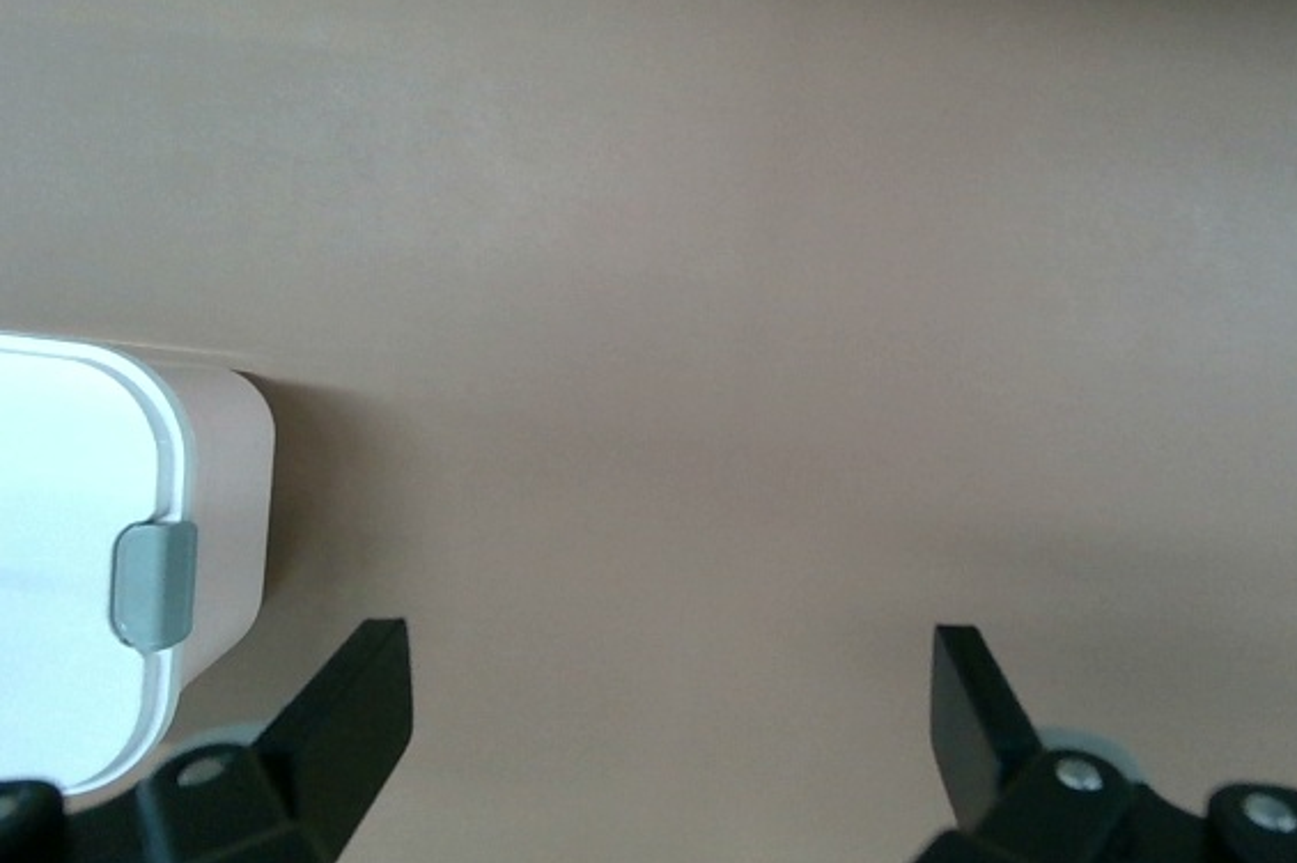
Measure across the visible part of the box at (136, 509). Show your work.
Real span ≈ 21.2 cm
Edges: (136, 359), (136, 763)
Span in pixels = 763 - 359 = 404 px
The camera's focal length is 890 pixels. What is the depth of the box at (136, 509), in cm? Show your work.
Distance from the camera = focal length × real span / span in pixels = 890 × 21.2 / 404 = 46.7 cm
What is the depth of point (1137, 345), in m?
0.594
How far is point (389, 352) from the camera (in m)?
0.600
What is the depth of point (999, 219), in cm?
59.2
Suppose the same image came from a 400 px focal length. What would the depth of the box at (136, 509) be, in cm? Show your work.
Distance from the camera = focal length × real span / span in pixels = 400 × 21.2 / 404 = 21.0 cm
